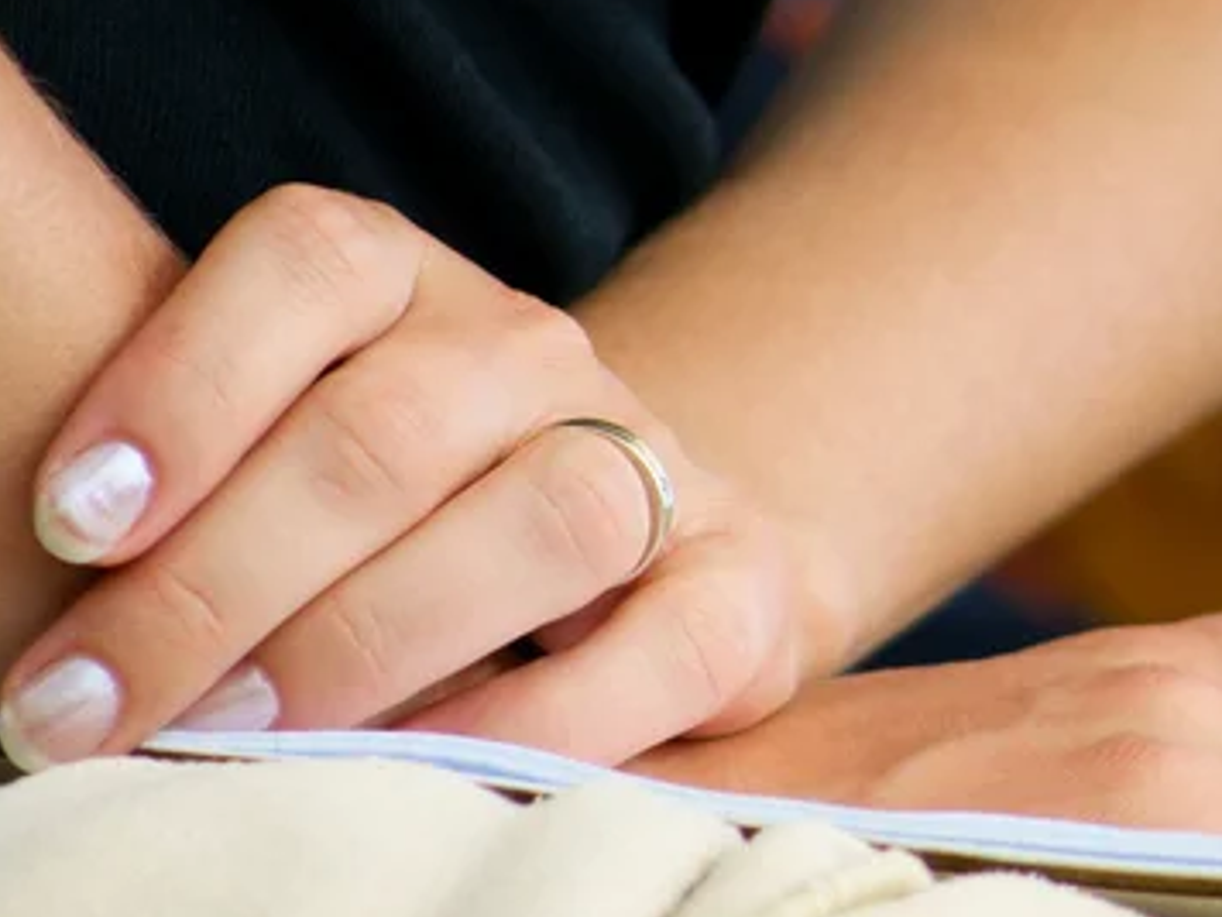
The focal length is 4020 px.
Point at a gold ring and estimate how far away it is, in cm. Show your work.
Position in the image: (647, 479)
Opposite edges: (598, 420), (664, 547)
Size in the image = sqrt((664 - 598)^2 + (547 - 420)^2) = 143 px
Actual size ≈ 1.7 cm
Distance = focal length * actual size / size in the image = 4020 * 1.7 / 143 = 47.8 cm
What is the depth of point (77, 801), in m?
0.374
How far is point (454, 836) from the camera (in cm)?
37.0
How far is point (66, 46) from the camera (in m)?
0.480
